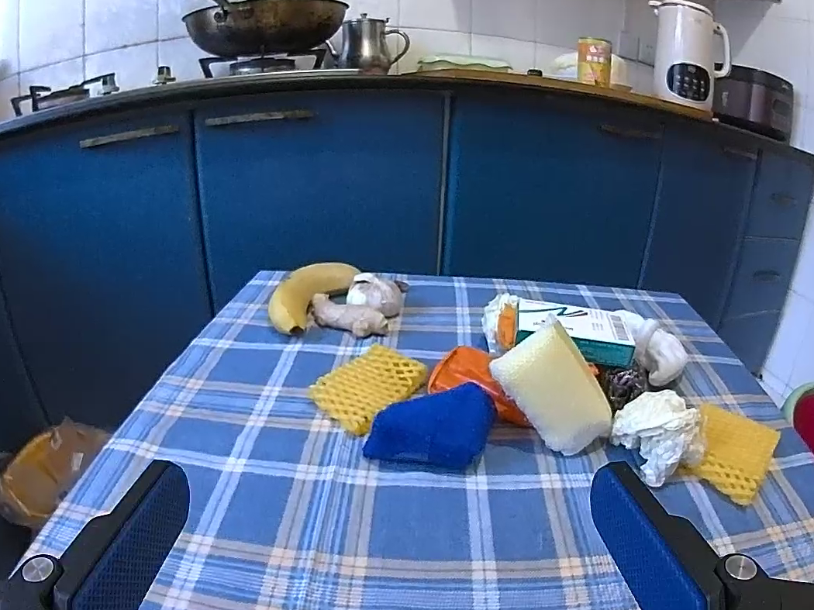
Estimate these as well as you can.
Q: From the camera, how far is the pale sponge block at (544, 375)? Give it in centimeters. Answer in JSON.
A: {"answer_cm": 28.7}
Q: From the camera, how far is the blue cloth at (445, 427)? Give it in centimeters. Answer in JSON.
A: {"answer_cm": 28.6}
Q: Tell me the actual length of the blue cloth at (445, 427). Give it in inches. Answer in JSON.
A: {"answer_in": 2.8}
